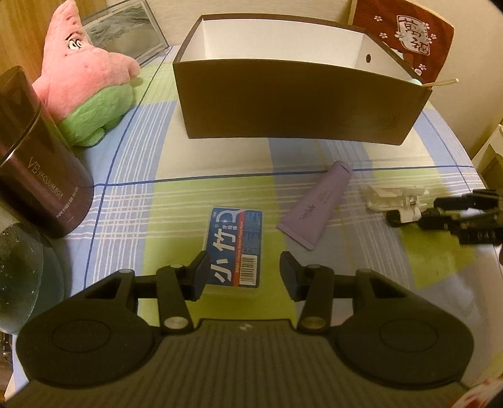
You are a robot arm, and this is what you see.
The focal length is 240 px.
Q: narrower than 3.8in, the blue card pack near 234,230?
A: yes
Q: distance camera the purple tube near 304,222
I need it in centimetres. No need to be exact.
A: 24cm
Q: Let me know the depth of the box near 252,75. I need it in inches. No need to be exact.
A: 9in
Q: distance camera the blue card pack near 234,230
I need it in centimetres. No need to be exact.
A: 21cm
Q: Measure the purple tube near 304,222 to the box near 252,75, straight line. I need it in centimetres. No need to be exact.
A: 17cm
